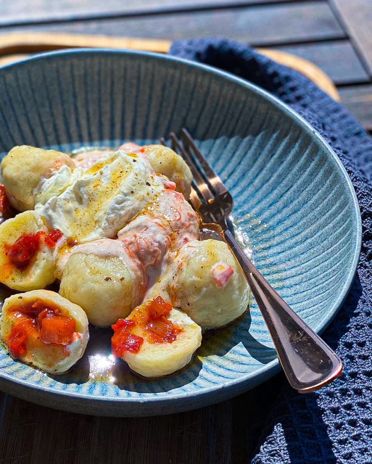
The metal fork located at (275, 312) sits 42.1 centimeters from the camera.
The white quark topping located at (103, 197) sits 47.1 centimeters from the camera.
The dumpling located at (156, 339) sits 42.5 centimeters from the camera.
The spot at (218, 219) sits 51.6 centimeters from the camera.
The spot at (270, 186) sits 54.4 centimeters from the camera.
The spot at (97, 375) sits 42.8 centimeters from the camera.
